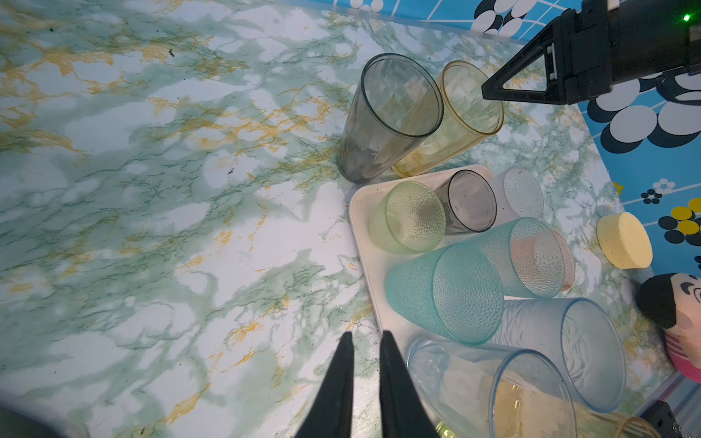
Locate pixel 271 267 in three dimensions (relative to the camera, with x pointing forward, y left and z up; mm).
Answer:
(271, 104, -67)

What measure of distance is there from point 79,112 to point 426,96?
350 millimetres

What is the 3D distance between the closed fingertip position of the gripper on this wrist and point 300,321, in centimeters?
19.9

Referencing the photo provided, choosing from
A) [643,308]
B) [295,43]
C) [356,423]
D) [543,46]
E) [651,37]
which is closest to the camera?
[651,37]

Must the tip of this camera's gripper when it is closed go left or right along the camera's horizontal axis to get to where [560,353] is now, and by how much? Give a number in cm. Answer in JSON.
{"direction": "right", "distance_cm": 15.9}

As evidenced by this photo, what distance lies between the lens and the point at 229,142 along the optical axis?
0.29 metres

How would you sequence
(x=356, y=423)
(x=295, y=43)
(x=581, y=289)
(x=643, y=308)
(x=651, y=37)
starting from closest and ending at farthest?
(x=651, y=37) → (x=356, y=423) → (x=295, y=43) → (x=581, y=289) → (x=643, y=308)

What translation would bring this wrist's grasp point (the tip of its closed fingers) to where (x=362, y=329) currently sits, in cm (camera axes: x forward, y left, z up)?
(19.3, 0.3, -8.8)

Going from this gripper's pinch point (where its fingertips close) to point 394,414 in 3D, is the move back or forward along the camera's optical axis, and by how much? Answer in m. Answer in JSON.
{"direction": "back", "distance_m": 0.035}

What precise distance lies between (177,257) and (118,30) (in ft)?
0.84

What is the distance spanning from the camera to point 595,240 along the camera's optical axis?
0.49 metres

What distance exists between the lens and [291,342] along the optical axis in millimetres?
258

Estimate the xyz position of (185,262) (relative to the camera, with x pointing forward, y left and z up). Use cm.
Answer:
(24.5, 18.1, -5.6)

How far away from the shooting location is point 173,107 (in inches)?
11.03

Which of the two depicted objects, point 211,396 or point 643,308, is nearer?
point 211,396

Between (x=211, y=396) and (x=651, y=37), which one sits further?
(x=211, y=396)

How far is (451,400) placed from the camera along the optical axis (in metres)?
0.20

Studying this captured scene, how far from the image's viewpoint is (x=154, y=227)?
24.4cm

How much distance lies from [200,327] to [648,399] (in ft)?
2.28

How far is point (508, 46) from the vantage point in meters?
0.57

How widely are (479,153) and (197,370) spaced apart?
47.5 cm

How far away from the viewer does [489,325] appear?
0.696 feet

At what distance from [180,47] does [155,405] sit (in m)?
0.36

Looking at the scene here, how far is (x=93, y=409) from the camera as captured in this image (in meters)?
0.20

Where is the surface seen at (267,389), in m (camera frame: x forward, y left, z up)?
(0.241, 0.097, -0.172)

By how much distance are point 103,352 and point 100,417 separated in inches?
1.76

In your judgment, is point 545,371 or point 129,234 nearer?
point 545,371
